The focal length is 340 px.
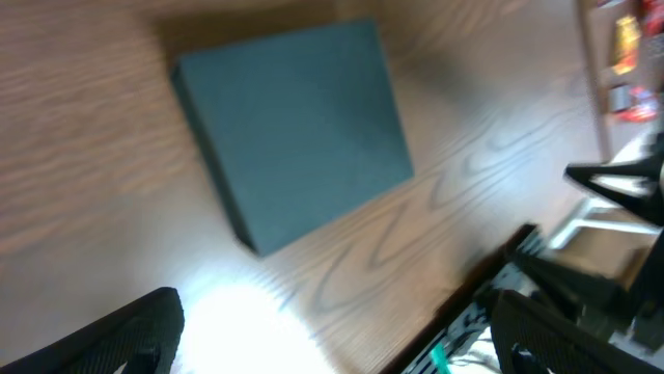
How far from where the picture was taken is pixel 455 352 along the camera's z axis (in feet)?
1.779

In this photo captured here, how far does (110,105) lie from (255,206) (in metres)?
0.164

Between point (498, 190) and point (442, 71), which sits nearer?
point (442, 71)

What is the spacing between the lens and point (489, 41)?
1.878ft

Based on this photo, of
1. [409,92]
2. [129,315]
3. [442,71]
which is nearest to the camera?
[129,315]

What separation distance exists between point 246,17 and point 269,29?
2.7 cm

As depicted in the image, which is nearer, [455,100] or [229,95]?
[229,95]

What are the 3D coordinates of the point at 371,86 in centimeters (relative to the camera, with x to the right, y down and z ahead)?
(3.9, -10.6, 35.3)

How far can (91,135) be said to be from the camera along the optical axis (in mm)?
300

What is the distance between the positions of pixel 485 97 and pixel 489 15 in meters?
0.139

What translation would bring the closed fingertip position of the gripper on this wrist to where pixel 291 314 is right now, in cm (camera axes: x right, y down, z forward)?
(-5.2, 12.1, 31.6)

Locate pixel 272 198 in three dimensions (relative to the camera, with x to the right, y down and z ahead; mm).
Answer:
(-56, 10, 303)

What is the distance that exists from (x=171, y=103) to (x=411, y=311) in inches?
16.99

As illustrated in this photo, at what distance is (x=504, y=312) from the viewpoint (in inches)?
3.46

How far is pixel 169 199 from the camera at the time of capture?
1.101ft

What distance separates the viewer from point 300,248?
0.413 m

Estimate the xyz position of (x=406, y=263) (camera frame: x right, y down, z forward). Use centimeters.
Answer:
(10.7, 11.3, 50.4)

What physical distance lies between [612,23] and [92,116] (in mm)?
1059

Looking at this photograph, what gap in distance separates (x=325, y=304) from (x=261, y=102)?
27.2cm

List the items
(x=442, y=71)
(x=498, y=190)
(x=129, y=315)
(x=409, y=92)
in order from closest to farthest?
1. (x=129, y=315)
2. (x=409, y=92)
3. (x=442, y=71)
4. (x=498, y=190)

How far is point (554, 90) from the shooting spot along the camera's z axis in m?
0.685

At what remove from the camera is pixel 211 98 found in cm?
27.1

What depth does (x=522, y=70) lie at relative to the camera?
0.626 metres

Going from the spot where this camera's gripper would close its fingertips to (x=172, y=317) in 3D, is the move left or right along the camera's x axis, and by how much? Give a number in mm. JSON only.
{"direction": "left", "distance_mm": 45}

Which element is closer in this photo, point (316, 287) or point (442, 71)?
point (316, 287)

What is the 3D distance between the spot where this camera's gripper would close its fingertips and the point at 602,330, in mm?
202

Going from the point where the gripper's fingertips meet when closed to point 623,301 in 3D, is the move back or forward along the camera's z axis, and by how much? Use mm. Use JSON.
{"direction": "forward", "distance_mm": 102}
